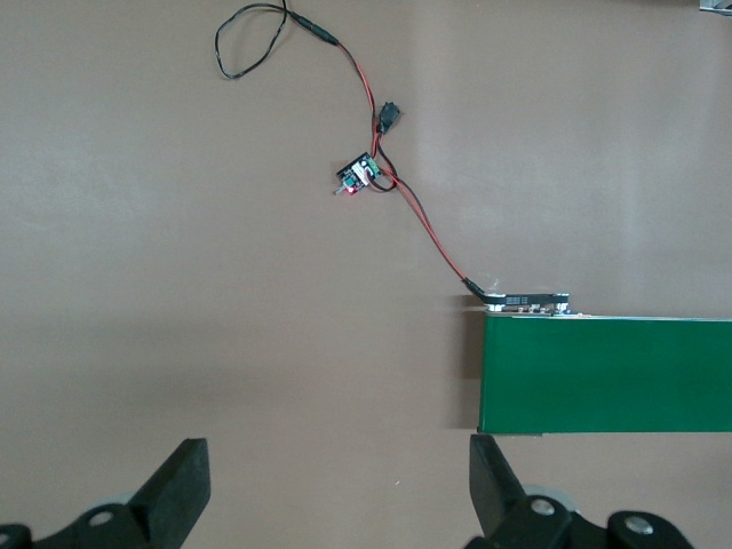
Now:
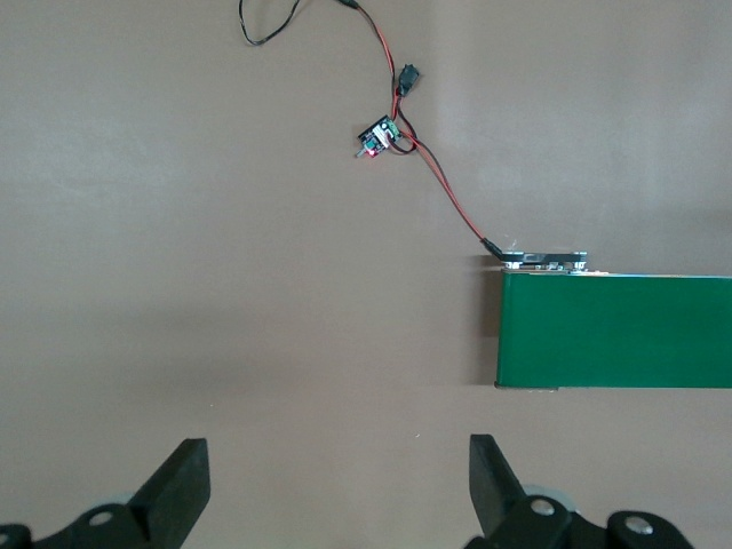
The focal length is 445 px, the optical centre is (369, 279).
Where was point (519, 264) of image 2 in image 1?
[502, 307]
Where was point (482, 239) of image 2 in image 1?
[463, 279]
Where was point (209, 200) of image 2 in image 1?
[180, 237]
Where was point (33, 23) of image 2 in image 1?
out of view
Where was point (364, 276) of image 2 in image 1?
[342, 316]
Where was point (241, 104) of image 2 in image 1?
[216, 138]
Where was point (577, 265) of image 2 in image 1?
[559, 307]
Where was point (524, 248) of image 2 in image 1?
[506, 289]
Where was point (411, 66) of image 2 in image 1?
[391, 104]
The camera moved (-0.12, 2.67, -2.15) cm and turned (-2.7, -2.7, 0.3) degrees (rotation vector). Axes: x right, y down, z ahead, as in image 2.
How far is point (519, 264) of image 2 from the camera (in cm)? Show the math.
Same point in image 1: (502, 307)
Lens distortion: small
Without the rotation = (502, 307) rotated by (2.7, 2.7, -0.3) degrees = (525, 285)
Disparity in y = 285 - 264 = 21 px
Pixels from centre = 285 - 279 = 6 px
Depth = (focal length * move down - pixels from centre * move ahead) / disparity = (445 * 2.67 - 6 * (-2.15)) / 21 = (1188.15 - (-12.9)) / 21 = 1201.05 / 21 = 57.2 cm
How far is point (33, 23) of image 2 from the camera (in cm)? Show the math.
Same point in image 1: out of view, so can't triangulate
Depth ~ 57.0 cm
